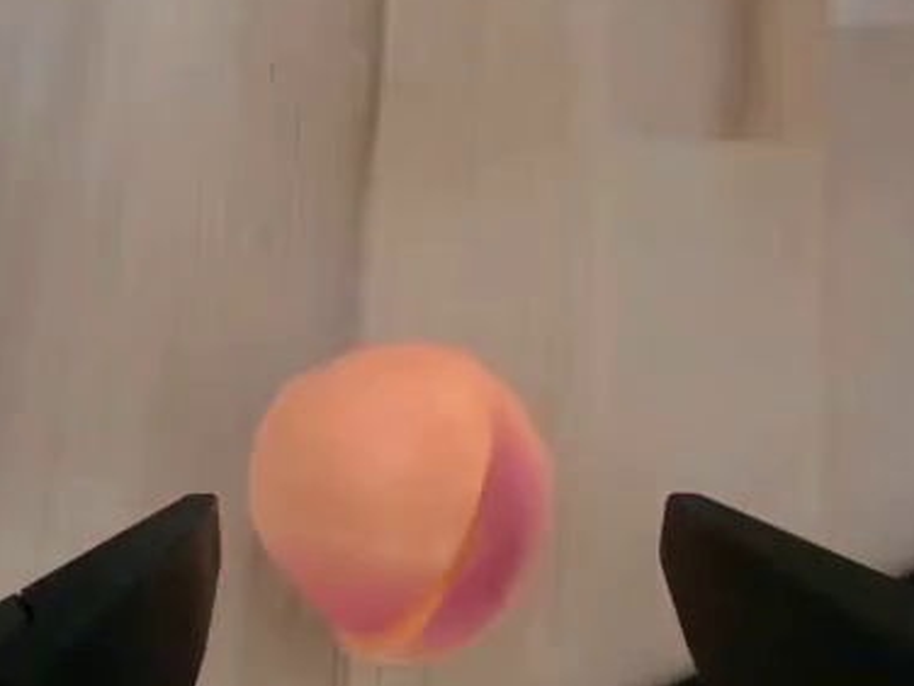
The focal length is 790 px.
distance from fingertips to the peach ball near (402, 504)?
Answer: 0.015 m
